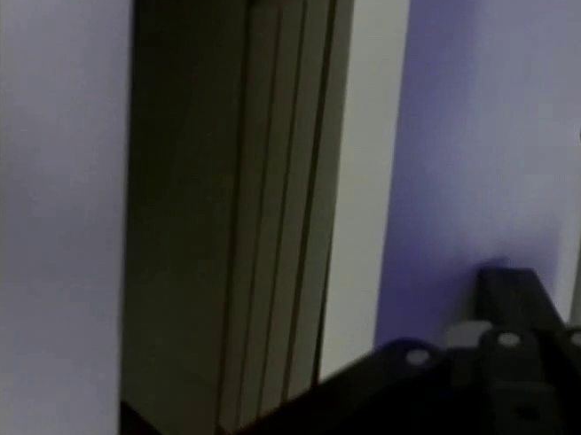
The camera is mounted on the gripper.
(1) How much more depth does the spot at pixel (482, 261) have than the spot at pixel (489, 347)?
Solution: 5.0 cm
(2) Check whether the distance from the camera to the spot at pixel (467, 371) is below 27 cm.
Solution: yes
(3) Estimate the distance between the camera and the spot at pixel (495, 321).
Solution: 13.5 cm
(4) Looking at this photo, what's the depth of the spot at pixel (0, 85)?
Solution: 20.8 cm
